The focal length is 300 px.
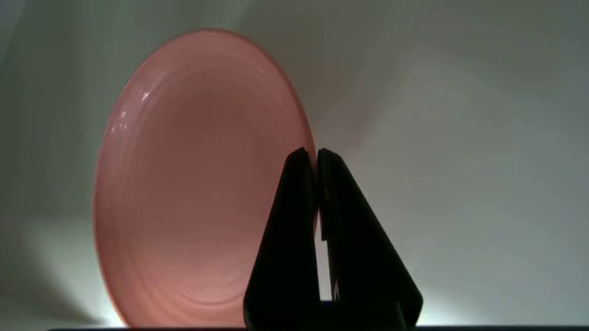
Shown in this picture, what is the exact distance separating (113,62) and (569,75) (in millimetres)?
330

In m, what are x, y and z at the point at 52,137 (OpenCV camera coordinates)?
(-0.244, -0.033, 0.297)

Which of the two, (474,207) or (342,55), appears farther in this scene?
(342,55)

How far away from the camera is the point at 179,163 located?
19.6 cm

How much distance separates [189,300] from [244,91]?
0.426 feet

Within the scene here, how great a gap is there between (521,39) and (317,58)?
4.32 inches

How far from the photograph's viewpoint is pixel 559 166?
138 mm

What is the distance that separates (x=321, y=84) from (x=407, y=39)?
0.184 feet

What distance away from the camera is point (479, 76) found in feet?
0.505

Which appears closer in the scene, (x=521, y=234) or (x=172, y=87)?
(x=521, y=234)

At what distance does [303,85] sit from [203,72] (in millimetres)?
63

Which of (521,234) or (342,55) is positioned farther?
(342,55)

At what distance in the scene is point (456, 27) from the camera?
0.165m

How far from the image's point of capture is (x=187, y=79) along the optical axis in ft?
0.600

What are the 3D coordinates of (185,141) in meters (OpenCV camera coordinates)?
(-0.072, -0.018, 0.194)

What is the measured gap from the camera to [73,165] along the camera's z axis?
0.282 m

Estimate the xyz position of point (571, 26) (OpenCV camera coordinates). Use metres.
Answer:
(0.132, -0.069, 0.143)

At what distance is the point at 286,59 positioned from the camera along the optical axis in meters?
0.205

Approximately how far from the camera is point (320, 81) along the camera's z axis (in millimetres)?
193

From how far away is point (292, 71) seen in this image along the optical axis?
203 mm

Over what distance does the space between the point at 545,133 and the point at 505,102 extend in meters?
0.022
